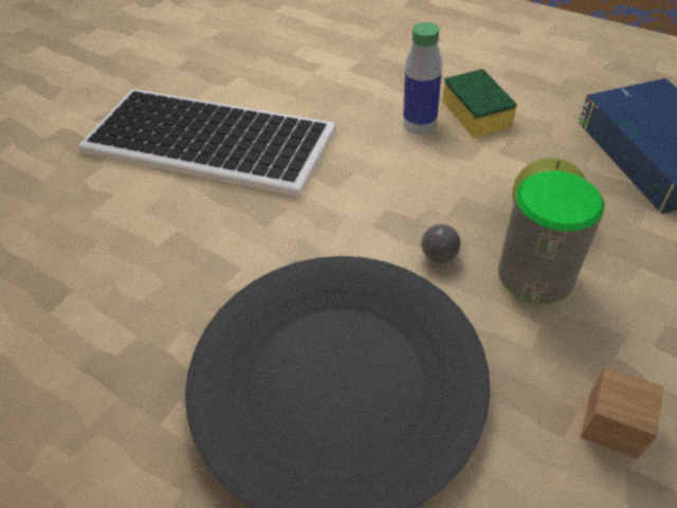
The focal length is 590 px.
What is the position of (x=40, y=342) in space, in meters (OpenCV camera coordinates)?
(-0.286, 0.085, 0.571)

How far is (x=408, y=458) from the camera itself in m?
0.47

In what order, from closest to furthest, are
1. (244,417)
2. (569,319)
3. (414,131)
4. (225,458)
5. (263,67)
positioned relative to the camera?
1. (225,458)
2. (244,417)
3. (569,319)
4. (414,131)
5. (263,67)

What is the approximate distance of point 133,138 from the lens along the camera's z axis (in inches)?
29.41

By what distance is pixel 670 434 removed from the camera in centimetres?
48.2

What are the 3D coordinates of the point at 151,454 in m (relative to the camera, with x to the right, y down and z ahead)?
(-0.155, 0.166, 0.492)

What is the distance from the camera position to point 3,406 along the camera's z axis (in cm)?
52.8

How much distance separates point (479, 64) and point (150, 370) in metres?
0.61

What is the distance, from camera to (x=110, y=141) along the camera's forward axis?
745 millimetres

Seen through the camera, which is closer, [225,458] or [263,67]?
[225,458]

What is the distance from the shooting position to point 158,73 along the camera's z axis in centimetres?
87.4

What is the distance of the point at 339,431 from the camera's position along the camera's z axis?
1.619 ft

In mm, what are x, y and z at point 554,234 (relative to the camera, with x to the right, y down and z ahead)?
(181, -16, 496)

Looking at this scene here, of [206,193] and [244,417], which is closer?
[244,417]

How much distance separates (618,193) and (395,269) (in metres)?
0.28

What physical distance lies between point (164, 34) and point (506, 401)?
30.47 inches

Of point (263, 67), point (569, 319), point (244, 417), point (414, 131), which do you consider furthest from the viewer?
point (263, 67)

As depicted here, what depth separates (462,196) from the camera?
2.211ft

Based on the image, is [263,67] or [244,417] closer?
[244,417]

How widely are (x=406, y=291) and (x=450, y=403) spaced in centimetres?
11.9

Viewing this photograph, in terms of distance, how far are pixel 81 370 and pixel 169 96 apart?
16.28 inches

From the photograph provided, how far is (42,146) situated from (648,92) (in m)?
0.76

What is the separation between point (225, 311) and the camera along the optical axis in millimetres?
561
